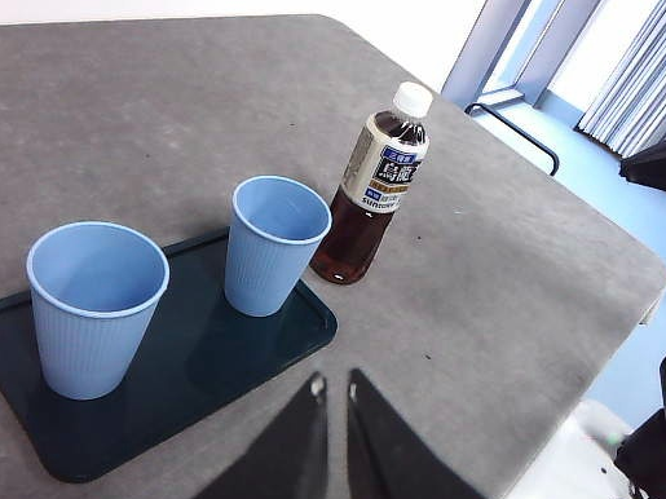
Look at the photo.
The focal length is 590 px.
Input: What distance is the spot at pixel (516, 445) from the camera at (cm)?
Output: 53.6 centimeters
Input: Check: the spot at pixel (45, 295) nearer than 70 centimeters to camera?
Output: yes
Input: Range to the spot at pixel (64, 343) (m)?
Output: 0.373 meters
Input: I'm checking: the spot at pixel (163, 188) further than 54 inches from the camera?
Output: no
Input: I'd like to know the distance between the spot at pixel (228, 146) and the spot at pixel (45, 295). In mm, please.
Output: 416 millimeters
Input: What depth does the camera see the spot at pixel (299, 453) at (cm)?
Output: 8.8 centimeters
